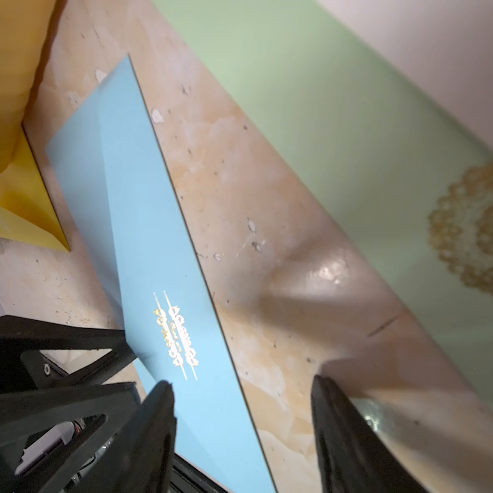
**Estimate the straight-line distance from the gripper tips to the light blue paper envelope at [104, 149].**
approx. 12.0 centimeters

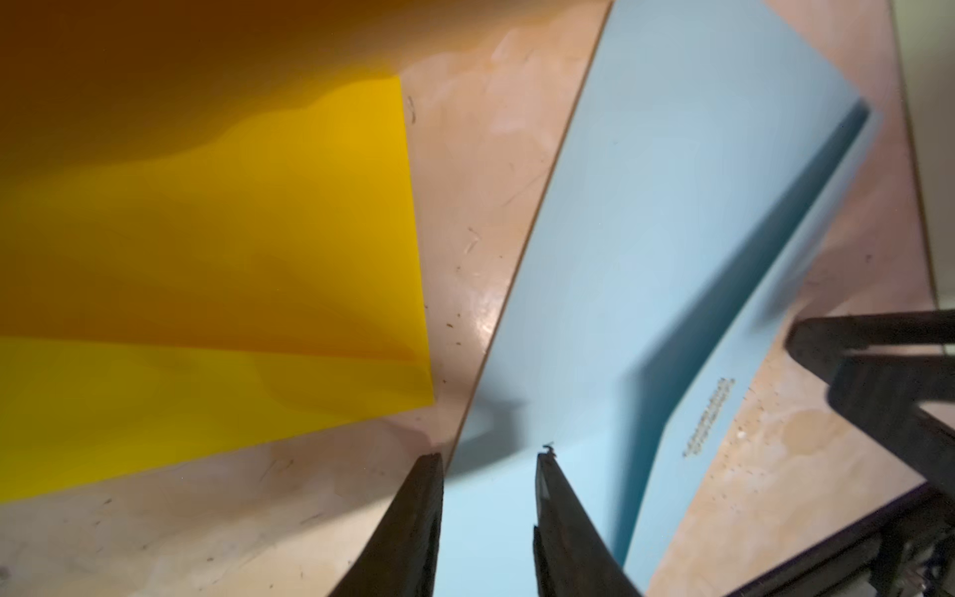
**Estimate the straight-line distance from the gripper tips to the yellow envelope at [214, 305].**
approx. 7.7 centimeters

